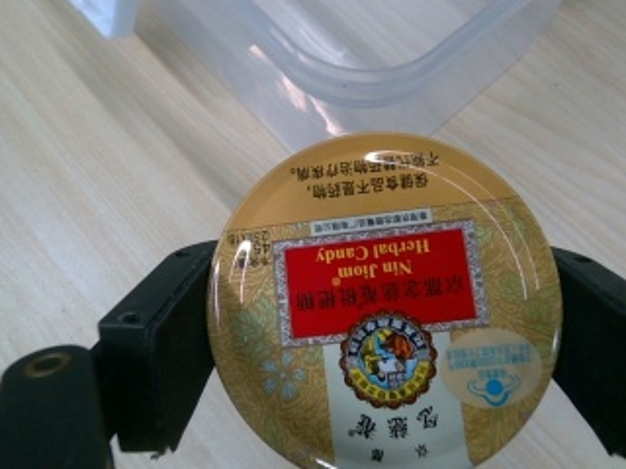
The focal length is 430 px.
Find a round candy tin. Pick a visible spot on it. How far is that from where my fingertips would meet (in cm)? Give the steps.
Where the fingertips would meet: at (365, 259), depth ≈ 11.2 cm
Round candy tin: at (386, 307), depth ≈ 7.7 cm
Forward = object depth - fingertip depth = 7.7 - 11.2 = -3.5 cm
Right of the fingertips ≈ 0.1 cm
Down from the fingertips ≈ 0.7 cm
Distance = √(forward² + right² + down²) = √((-3.5)² + 0.1² + 0.7²) = 3.6 cm
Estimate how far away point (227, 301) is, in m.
0.078
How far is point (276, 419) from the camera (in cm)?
7.6
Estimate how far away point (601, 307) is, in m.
0.073
